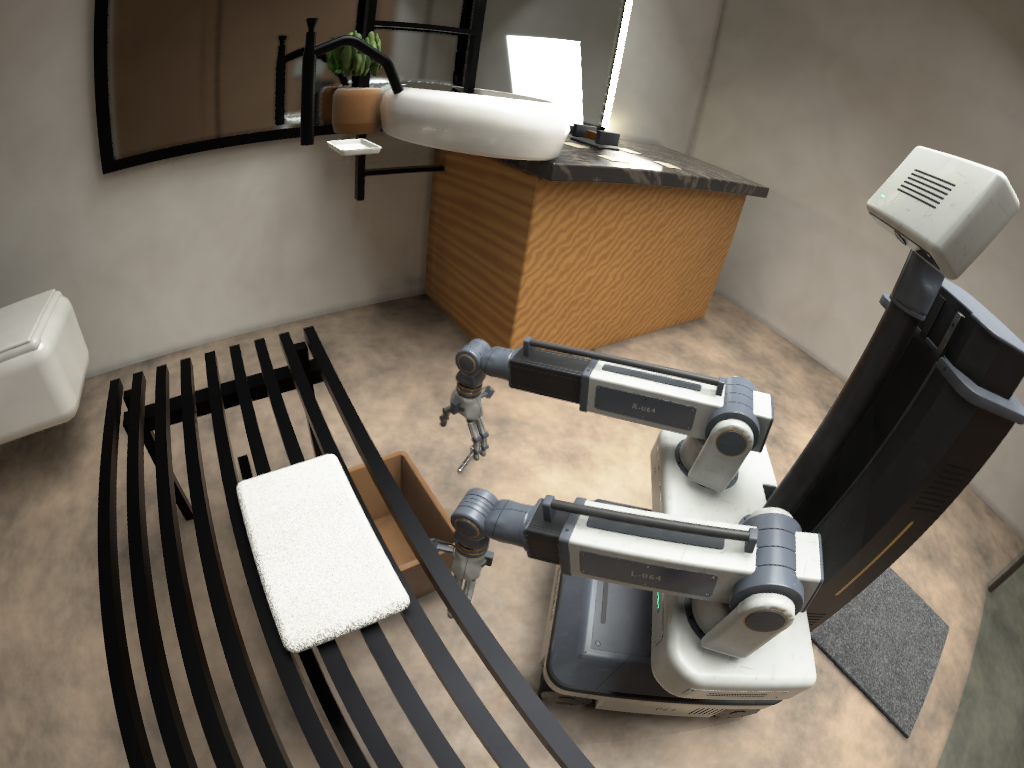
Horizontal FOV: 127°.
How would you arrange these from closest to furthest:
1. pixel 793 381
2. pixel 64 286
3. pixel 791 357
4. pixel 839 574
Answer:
pixel 839 574
pixel 64 286
pixel 793 381
pixel 791 357

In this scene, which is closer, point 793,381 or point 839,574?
point 839,574

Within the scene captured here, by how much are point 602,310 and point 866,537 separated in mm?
1497

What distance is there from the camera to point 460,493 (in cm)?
132.3

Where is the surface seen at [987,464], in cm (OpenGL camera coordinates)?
(255.7, -43.3, -150.9)

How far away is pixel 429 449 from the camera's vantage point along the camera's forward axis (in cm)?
144.4

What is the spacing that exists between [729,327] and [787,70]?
1635 mm

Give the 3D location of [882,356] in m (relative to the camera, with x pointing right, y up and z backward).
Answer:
(0.497, 0.037, -0.480)

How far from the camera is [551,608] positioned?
0.965 m

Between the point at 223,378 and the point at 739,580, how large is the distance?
1.769 m

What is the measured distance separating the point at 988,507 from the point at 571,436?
2457 millimetres

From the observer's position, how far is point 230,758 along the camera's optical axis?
0.337 m

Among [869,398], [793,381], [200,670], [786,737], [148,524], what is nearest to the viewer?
[200,670]

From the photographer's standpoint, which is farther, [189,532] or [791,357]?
[791,357]

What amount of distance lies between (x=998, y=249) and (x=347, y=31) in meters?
3.033

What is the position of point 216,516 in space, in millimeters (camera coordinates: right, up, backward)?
(-842, -378, -1094)

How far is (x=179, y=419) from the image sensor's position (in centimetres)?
88.1

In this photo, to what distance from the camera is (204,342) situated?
1.691m

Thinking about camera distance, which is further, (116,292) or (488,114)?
(116,292)

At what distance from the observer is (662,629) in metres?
0.617

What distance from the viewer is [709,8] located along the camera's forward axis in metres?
2.012

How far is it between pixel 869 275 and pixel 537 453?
2100 mm

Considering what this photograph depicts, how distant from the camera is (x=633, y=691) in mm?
733
